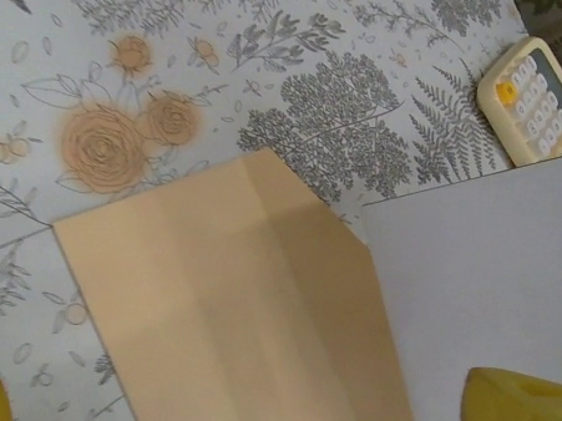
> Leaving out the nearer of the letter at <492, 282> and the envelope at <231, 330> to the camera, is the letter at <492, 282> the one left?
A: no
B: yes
A
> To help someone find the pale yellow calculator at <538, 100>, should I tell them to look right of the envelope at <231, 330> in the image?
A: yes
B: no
A
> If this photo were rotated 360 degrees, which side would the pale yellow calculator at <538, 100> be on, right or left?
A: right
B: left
A
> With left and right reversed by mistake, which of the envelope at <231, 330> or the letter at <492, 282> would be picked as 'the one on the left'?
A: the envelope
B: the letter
B
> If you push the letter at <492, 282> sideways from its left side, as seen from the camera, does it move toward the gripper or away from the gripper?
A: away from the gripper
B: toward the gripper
A
